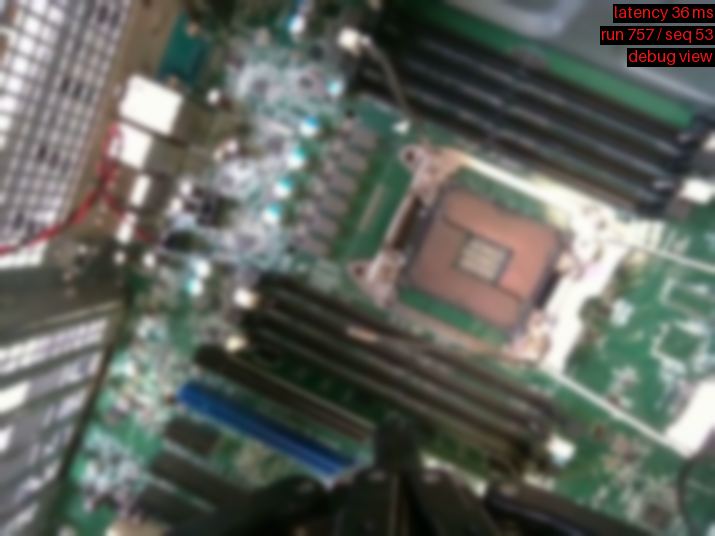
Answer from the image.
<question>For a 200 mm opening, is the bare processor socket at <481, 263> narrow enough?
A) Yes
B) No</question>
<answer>A)</answer>
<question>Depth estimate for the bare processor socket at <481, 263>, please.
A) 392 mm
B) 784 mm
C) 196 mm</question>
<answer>C)</answer>
